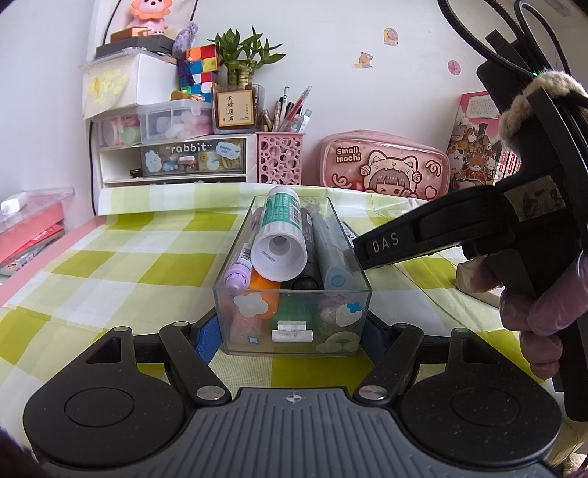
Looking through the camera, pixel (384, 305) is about 18.0cm away.
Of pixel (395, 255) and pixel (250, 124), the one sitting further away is pixel (250, 124).
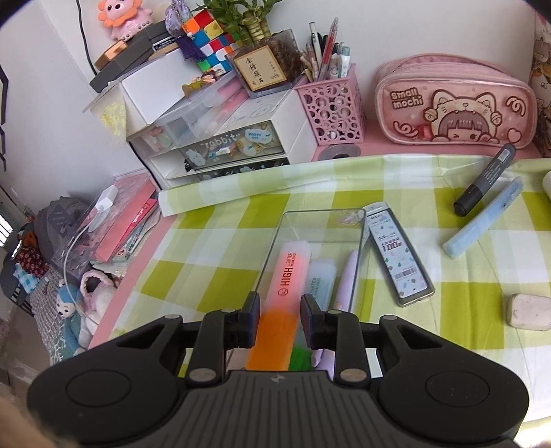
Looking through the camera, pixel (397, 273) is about 18.6cm away.
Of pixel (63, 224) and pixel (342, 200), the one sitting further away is pixel (63, 224).
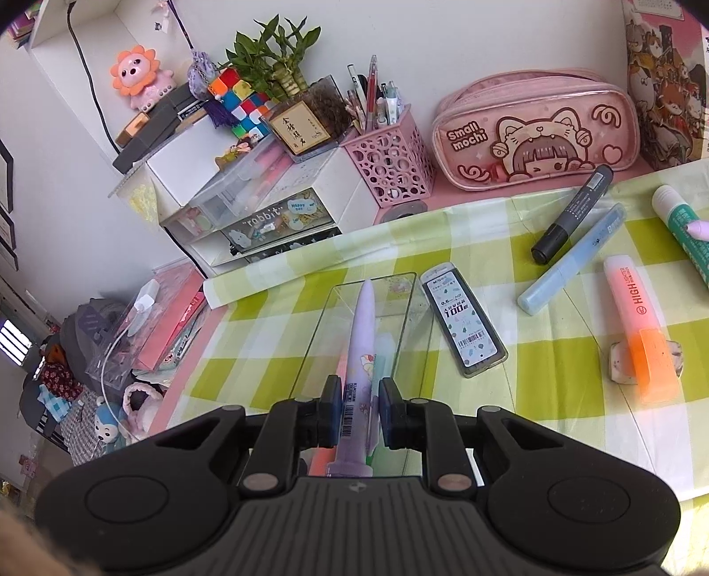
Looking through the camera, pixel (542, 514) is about 4.3cm away.
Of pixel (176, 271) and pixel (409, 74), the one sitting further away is pixel (176, 271).
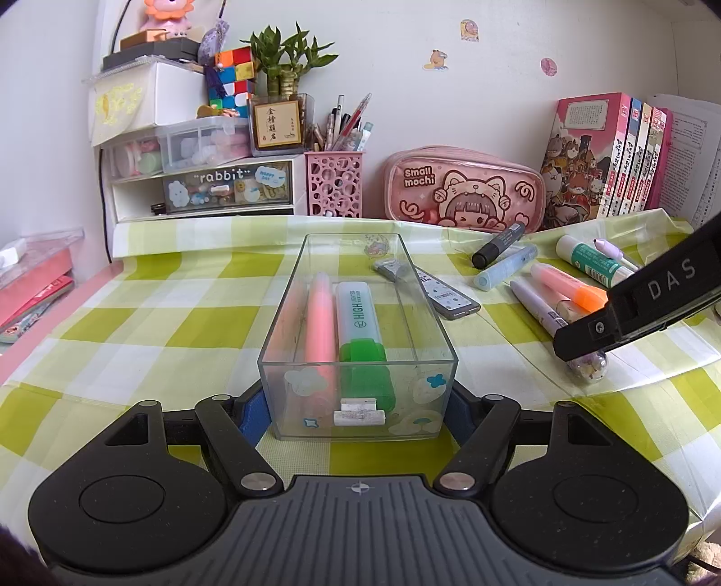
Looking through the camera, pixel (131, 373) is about 16.6cm away.
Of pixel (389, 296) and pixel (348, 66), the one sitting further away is pixel (348, 66).
